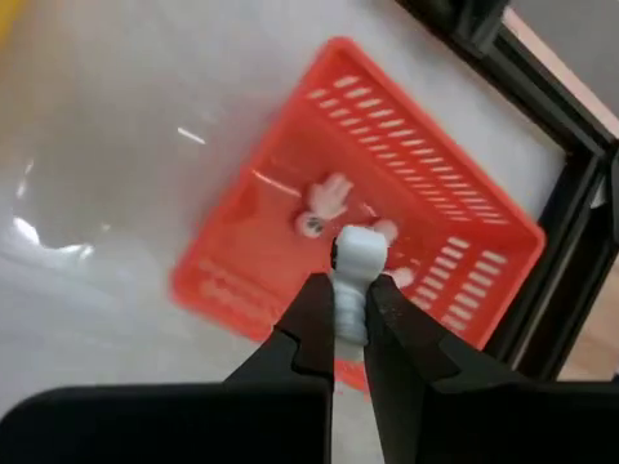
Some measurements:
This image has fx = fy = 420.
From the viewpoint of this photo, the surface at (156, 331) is 8.0 inches away.
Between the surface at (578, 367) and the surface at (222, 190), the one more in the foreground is the surface at (222, 190).
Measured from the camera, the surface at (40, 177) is 6.8 inches away.
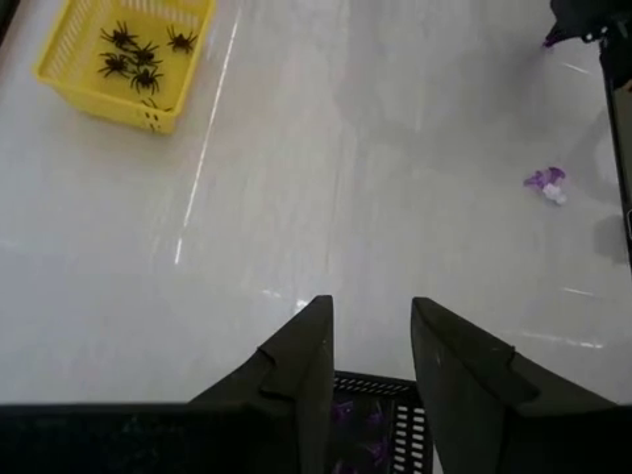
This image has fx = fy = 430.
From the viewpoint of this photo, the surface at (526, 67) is 22.5 inches away.
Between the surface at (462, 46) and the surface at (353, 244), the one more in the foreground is the surface at (353, 244).
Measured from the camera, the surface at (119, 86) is 16.3 inches away.
